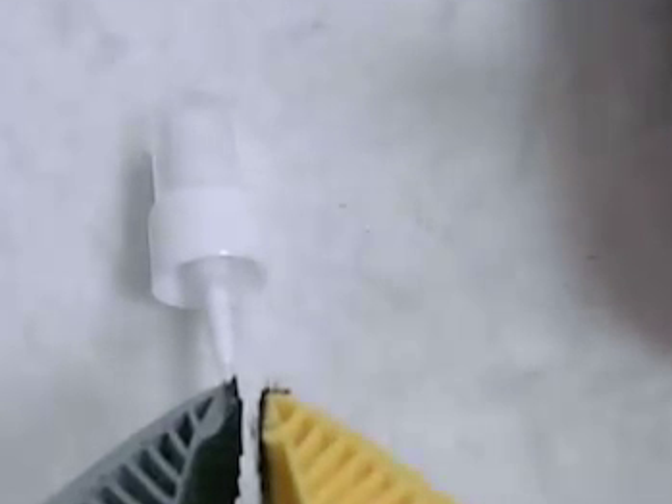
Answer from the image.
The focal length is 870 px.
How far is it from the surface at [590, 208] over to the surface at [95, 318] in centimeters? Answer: 10.5 centimeters
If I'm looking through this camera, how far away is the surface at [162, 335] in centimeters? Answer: 17.3 centimeters
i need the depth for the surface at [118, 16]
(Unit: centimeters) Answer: 20.5 centimeters
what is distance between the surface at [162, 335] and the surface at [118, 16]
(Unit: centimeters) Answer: 8.1 centimeters
